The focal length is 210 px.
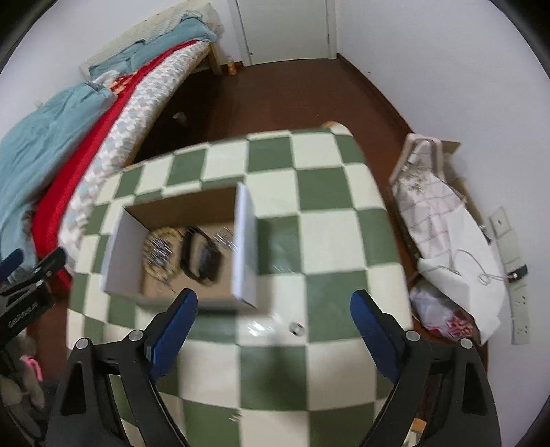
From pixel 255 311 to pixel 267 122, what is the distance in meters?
1.119

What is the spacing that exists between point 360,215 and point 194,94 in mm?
1847

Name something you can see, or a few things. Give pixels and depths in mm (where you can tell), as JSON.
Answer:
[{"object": "small ring", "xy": [297, 328]}, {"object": "open cardboard box", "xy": [124, 251], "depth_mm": 232}, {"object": "green-and-white checked table", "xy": [309, 193], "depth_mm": 287}, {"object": "gold bead necklace", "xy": [165, 237]}, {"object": "black band", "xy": [201, 258]}, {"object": "power strip", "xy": [516, 292]}]

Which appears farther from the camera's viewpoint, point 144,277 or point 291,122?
point 291,122

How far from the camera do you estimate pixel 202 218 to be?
0.888 ft

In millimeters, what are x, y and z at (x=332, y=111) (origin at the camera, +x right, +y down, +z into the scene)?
(350, -723, 1075)

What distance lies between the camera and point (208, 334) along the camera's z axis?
21.9 cm

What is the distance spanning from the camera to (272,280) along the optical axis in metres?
0.240

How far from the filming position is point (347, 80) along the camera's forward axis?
1.278m

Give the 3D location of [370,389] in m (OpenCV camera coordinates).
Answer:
(0.106, 0.169, 0.167)

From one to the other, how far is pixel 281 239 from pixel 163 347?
205 mm

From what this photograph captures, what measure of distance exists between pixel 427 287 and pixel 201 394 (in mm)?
649

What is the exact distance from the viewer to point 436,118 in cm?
61.4

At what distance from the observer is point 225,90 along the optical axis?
138.6 centimetres

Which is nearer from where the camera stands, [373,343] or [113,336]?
[373,343]

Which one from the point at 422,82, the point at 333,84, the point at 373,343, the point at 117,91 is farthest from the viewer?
the point at 333,84

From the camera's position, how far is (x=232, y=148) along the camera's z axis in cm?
34.9

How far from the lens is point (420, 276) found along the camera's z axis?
607mm
